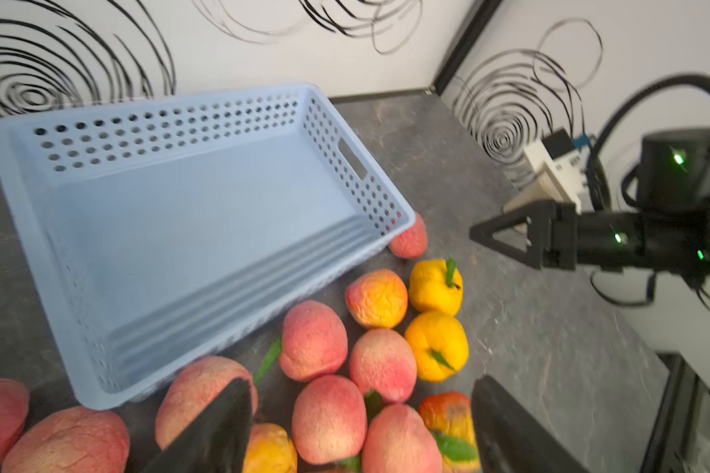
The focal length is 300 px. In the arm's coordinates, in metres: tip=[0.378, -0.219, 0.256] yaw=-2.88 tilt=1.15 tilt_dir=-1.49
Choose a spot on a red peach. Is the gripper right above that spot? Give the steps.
Red peach: at (328, 419)
Where the gripper would land: (268, 433)
Gap right in the image: about 0.045 m
Gap up in the image: about 0.009 m
Image right, in the arm's axes = (cos(yaw), sin(yaw)) = (cos(-2.88), sin(-2.88)) = (-0.966, -0.259)
Image up, in the arm's axes = (-sin(yaw), cos(yaw)) = (0.259, -0.966)
Move = gap right * image right + gap up * image up = 0.045 * (-0.966, -0.259) + 0.009 * (0.259, -0.966) = (-0.041, -0.020) m
New position = tip + move = (0.378, -0.219) + (-0.041, -0.020) = (0.337, -0.239) m
Distance to move = sqrt((-0.041)^2 + (-0.020)^2) = 0.046 m
Lined up (within 0.02 m)? 0.046 >= 0.02, so no
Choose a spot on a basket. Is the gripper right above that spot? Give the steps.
Basket: at (192, 209)
Where the gripper would land: (268, 433)
Gap right in the image: about -0.120 m
Gap up in the image: about 0.208 m
Image right, in the arm's axes = (cos(yaw), sin(yaw)) = (cos(-2.88), sin(-2.88)) = (-0.966, -0.259)
Image up, in the arm's axes = (-sin(yaw), cos(yaw)) = (0.259, -0.966)
Move = gap right * image right + gap up * image up = -0.120 * (-0.966, -0.259) + 0.208 * (0.259, -0.966) = (0.170, -0.170) m
New position = tip + move = (0.378, -0.219) + (0.170, -0.170) = (0.548, -0.389) m
Distance to move = sqrt(0.170^2 + (-0.170)^2) = 0.240 m
Lined up (within 0.02 m)? 0.240 >= 0.02, so no
